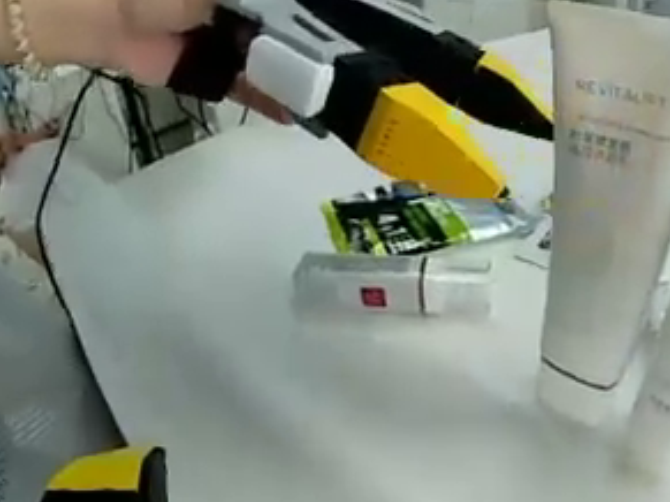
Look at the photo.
- the point at (390, 97) observed depth: 6.3 inches
- farther of the point at (318, 447) and the point at (44, 104): the point at (44, 104)
- sensor-to-point at (636, 118) distance: 5.1 inches
